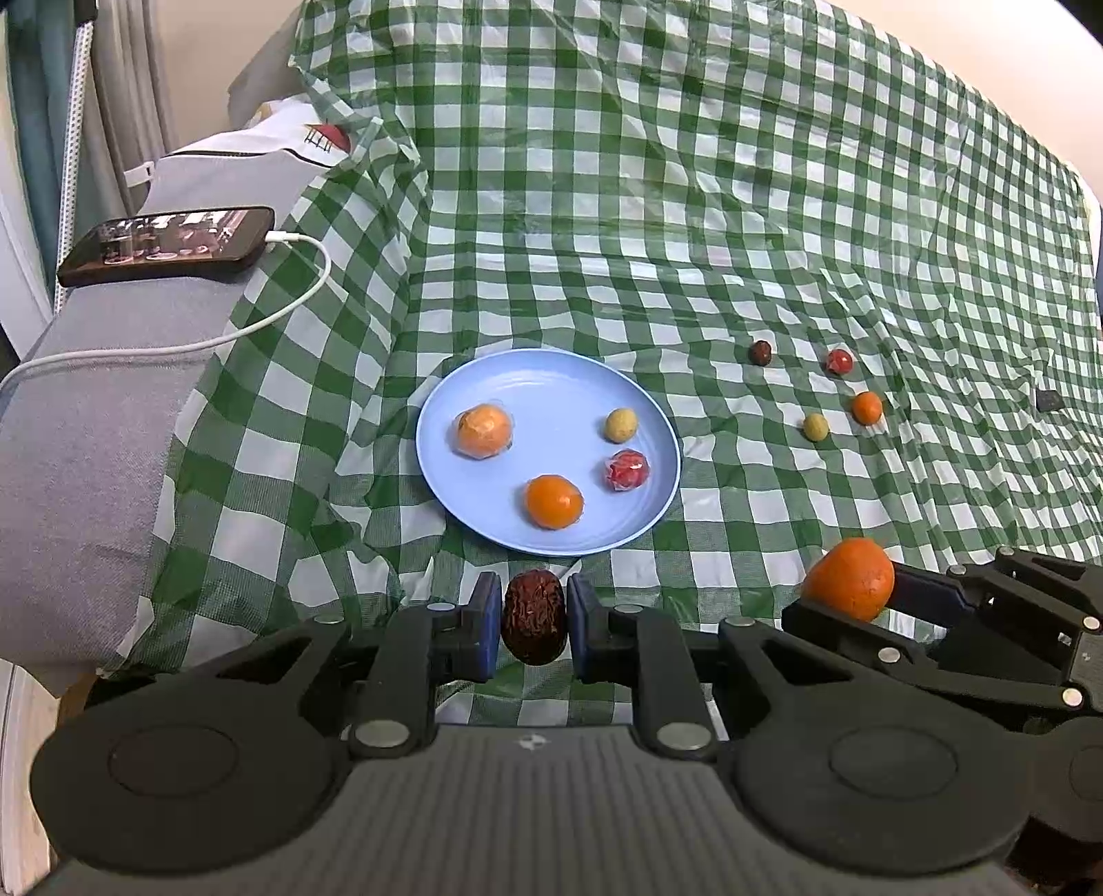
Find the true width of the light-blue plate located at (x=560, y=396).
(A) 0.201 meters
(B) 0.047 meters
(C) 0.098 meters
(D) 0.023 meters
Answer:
A
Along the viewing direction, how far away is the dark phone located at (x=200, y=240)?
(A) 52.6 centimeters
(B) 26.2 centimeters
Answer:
B
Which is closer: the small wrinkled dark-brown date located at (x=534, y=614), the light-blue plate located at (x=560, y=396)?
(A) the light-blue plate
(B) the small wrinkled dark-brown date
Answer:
B
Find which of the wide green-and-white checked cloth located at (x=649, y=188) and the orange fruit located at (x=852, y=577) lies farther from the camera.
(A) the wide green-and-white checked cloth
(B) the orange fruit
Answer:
A
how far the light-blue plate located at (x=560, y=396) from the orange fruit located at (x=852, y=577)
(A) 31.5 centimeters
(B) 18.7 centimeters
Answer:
A
